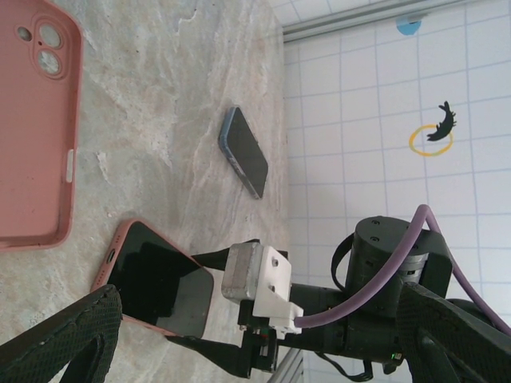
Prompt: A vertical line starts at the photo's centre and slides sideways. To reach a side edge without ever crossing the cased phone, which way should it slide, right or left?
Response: right

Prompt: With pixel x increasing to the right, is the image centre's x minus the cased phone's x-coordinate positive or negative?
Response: positive

